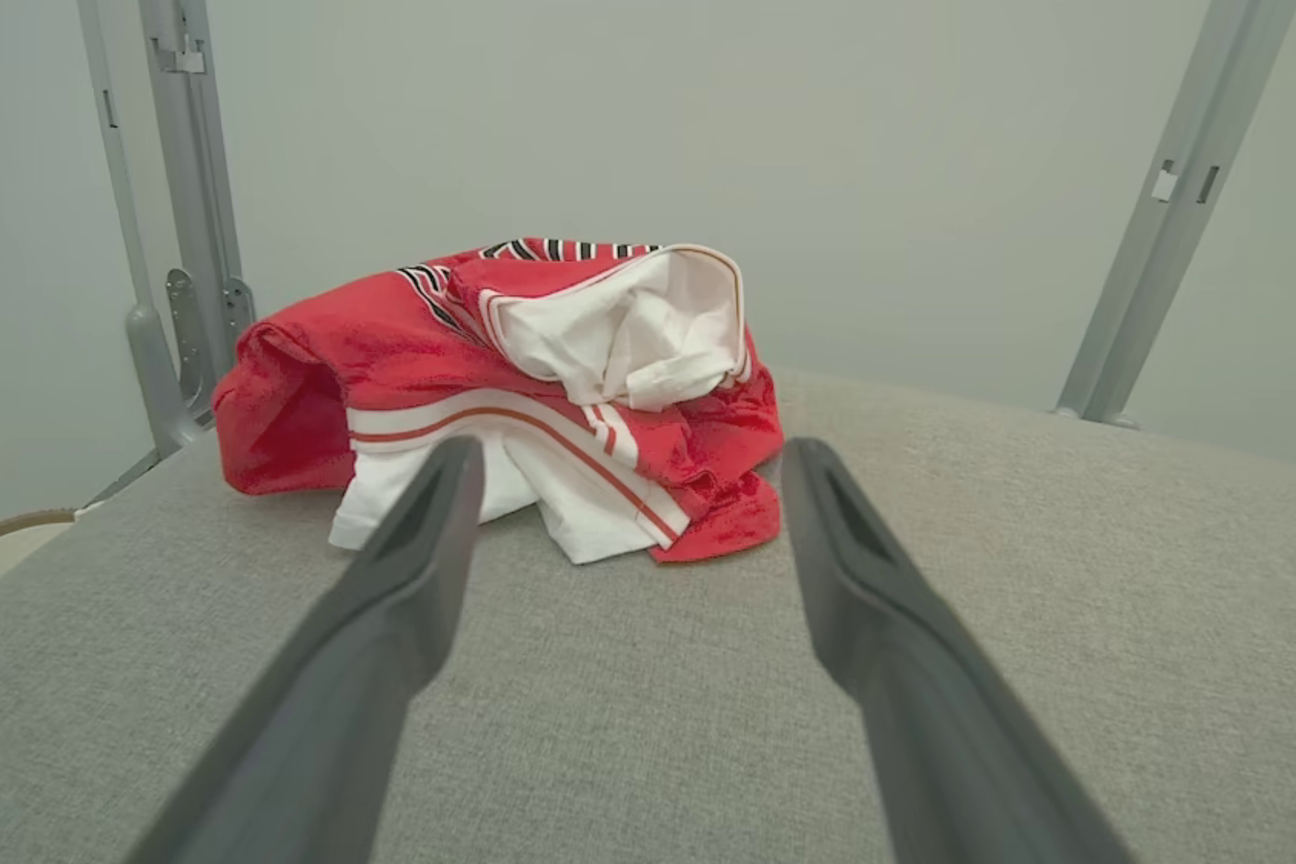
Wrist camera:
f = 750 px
| the white fabric at (634, 338) breadth | 5.4 centimetres |
| distance camera to the white fabric at (634, 338) | 29.6 centimetres |
| the red cloth at (374, 346) distance to camera | 27.9 centimetres |
| camera depth of the garment at (544, 346) | 26.7 centimetres |
